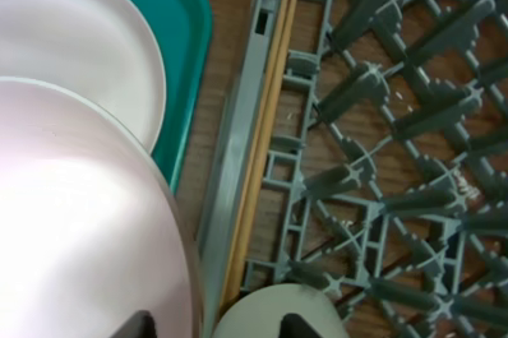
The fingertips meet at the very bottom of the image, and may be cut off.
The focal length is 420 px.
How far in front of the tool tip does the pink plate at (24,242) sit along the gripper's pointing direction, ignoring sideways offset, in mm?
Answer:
53 mm.
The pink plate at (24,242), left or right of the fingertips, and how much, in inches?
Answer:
Left: 2.7 in.
